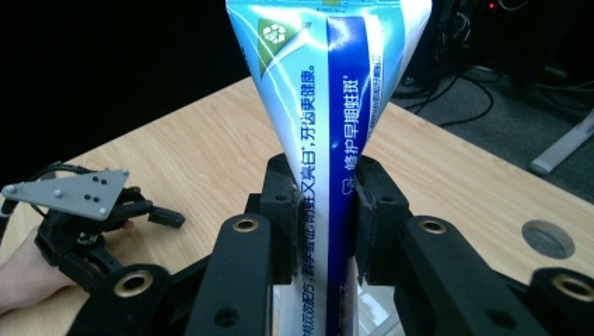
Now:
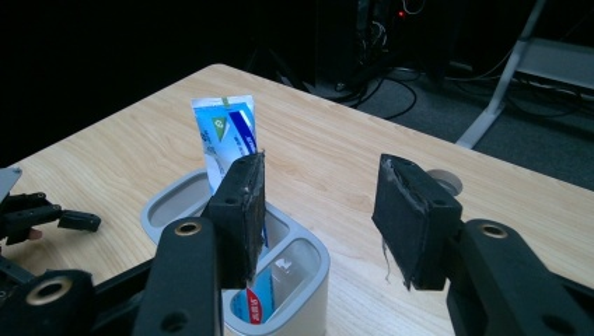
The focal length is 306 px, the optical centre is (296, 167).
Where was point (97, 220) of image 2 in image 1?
[182, 219]
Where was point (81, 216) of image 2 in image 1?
[169, 214]
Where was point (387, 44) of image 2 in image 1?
[469, 39]
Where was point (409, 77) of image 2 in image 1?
[488, 78]
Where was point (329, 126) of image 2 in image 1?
[417, 148]
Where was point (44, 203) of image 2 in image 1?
[139, 198]
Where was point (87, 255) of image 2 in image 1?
[171, 252]
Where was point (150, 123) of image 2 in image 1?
[230, 117]
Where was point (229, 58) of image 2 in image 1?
hidden
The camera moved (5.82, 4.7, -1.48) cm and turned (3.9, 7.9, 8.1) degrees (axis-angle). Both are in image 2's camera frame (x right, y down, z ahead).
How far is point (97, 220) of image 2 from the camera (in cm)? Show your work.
Same point in image 1: (182, 219)
Lens distortion: small
Corrected for the turn = (182, 219) rotated by (-3.9, -7.9, -8.1) degrees = (140, 265)
Shift in y = 265 - 220 = 45 px
Pixels from centre = 265 - 167 = 98 px
Depth = (focal length * move down - pixels from centre * move ahead) / shift = (306 * 4.7 - 98 * (-1.48)) / 45 = (1438.2 - (-145.04)) / 45 = 1583.24 / 45 = 35.2 cm
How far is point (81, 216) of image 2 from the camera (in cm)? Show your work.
Same point in image 1: (169, 214)
Lens distortion: small
Corrected for the turn = (169, 214) rotated by (-3.9, -7.9, -8.1) degrees = (124, 262)
Shift in y = 262 - 216 = 46 px
Pixels from centre = 262 - 167 = 95 px
Depth = (focal length * move down - pixels from centre * move ahead) / shift = (306 * 4.7 - 95 * (-1.48)) / 46 = (1438.2 - (-140.6)) / 46 = 1578.8 / 46 = 34.3 cm
